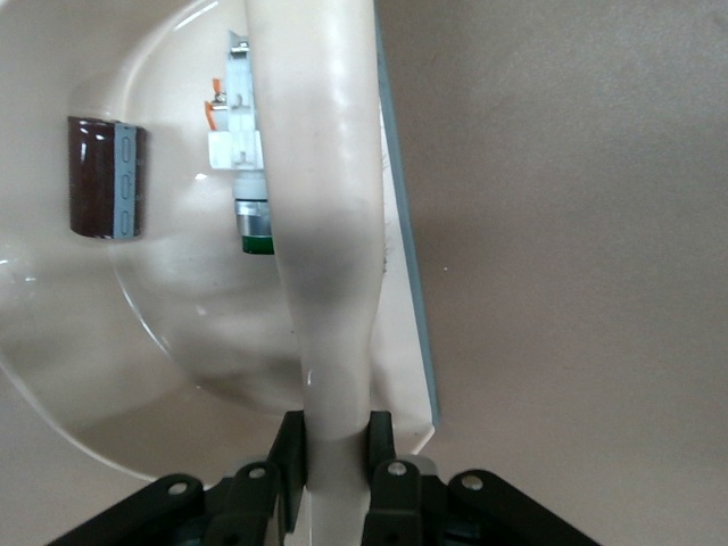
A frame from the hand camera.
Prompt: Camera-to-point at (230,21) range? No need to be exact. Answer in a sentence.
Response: The camera's distance to the point at (230,21) comes out to 187 mm.

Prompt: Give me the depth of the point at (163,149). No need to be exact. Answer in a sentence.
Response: From the lens, the point at (163,149) is about 206 mm away.

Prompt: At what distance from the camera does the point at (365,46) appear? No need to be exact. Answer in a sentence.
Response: The point at (365,46) lies at roughly 121 mm from the camera.

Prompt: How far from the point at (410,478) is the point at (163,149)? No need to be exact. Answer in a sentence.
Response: The estimated distance from the point at (410,478) to the point at (163,149) is 181 mm.

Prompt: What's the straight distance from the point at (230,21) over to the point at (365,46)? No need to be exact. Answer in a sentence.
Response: The real-world distance between the point at (230,21) and the point at (365,46) is approximately 99 mm.

